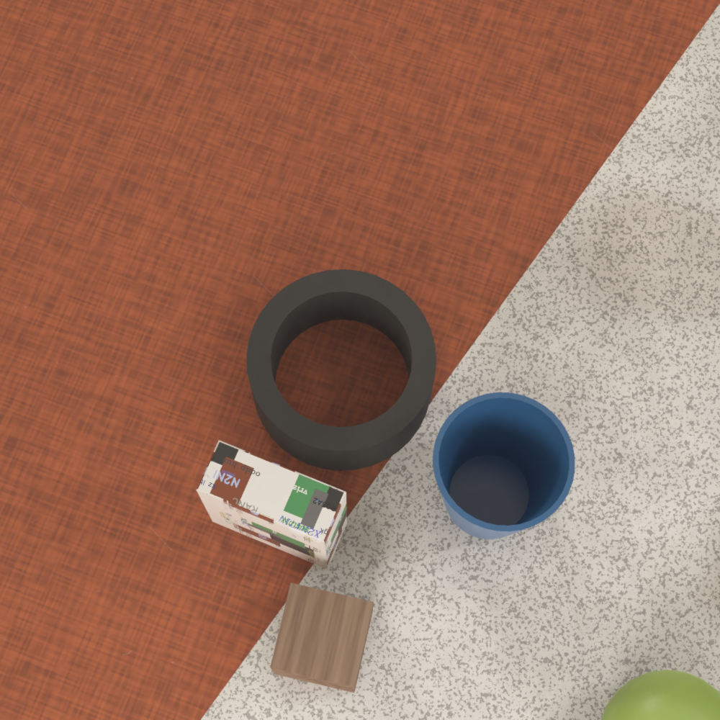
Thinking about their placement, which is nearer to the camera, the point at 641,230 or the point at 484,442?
the point at 484,442

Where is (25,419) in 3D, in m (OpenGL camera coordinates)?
(-0.189, -0.034, -0.806)

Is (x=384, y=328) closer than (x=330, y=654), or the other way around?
(x=330, y=654)

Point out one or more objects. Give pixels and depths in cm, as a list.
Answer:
- cube [322,637]: 72.8 cm

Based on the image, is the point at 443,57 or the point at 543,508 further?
the point at 443,57

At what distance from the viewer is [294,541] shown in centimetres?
73.5

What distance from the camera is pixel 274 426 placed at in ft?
2.50

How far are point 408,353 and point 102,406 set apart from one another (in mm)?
176

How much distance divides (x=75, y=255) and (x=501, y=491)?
28.2cm

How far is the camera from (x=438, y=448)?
71.5cm

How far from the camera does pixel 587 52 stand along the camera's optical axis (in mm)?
875

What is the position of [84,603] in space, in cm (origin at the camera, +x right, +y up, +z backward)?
(-15.0, -13.2, -77.6)

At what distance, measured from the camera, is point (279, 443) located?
79.4 centimetres

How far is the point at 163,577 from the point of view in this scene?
2.561ft

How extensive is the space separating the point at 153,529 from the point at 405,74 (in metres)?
0.31

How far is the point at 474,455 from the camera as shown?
79.3 cm

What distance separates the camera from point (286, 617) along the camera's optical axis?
28.76 inches

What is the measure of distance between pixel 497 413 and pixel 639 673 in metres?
0.16
